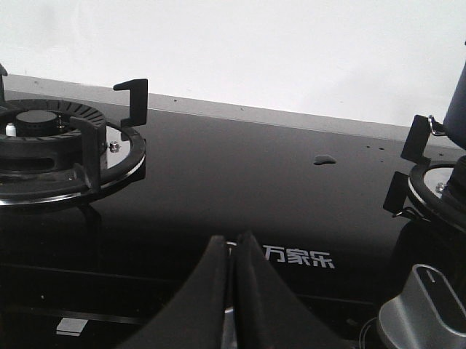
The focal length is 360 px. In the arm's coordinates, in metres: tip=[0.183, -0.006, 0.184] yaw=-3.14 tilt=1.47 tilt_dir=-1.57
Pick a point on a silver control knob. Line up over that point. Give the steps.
Silver control knob: at (422, 313)
Spot straight below the gripper: below the image
Error right in the image: about 0.091 m
Error up in the image: about 0.026 m
Image right, in the arm's axes = (cos(yaw), sin(yaw)) = (cos(-3.14), sin(-3.14)) = (-1.000, -0.002)
Image up, in the arm's axes = (-sin(yaw), cos(yaw)) = (0.002, -1.000)
Move = error right * image right + error up * image up = 0.091 * (-1.000, -0.002) + 0.026 * (0.002, -1.000) = (-0.091, -0.026) m
Target = tip + move = (0.183, -0.006) + (-0.091, -0.026) = (0.092, -0.032) m
Distance to move = sqrt((-0.091)^2 + (-0.026)^2) = 0.095 m
Lined up already (within 0.02 m)? 0.095 >= 0.02, so no
